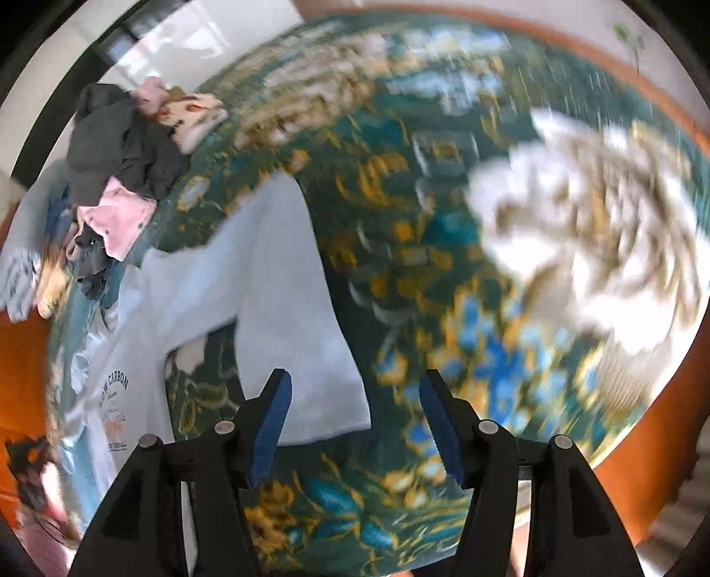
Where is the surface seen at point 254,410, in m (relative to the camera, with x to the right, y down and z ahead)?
(-0.034, 0.036, 0.083)

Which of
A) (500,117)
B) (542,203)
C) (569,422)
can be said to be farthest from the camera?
(500,117)

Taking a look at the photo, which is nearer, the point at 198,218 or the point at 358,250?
the point at 358,250

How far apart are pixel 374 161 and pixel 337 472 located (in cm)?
22.9

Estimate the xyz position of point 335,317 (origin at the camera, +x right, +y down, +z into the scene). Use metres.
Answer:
(-0.011, 0.007, 0.157)

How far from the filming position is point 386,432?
137mm

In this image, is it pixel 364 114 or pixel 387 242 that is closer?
pixel 387 242

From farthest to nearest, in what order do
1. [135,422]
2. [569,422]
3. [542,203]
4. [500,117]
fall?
1. [135,422]
2. [500,117]
3. [542,203]
4. [569,422]

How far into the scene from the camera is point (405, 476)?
0.125 metres

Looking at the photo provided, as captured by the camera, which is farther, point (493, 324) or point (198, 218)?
point (198, 218)

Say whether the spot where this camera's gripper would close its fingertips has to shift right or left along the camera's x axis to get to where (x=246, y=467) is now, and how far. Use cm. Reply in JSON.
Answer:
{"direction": "left", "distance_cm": 3.0}

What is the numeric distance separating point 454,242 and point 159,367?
0.287m

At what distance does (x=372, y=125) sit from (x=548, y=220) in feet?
0.606

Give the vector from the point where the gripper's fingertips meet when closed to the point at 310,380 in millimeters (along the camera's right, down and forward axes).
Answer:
(-27, 8, 24)

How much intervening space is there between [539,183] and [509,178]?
2.4 cm

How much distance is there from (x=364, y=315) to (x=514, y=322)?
8.8cm

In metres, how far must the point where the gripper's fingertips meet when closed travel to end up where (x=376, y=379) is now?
0.023

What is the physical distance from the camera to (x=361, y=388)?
0.481 feet

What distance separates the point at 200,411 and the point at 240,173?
26.3 cm

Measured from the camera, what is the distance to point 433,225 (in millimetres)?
165

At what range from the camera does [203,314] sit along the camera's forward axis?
0.209 m

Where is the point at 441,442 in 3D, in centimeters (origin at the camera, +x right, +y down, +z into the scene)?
(2.9, 4.7, 8.0)

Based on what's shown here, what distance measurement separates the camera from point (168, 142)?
1.125 ft

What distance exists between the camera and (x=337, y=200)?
20.1 centimetres

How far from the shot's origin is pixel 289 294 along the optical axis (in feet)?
0.552

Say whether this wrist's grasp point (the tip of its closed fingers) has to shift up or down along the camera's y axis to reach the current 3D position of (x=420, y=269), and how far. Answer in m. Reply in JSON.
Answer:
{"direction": "up", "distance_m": 0.058}

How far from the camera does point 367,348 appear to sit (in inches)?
6.11
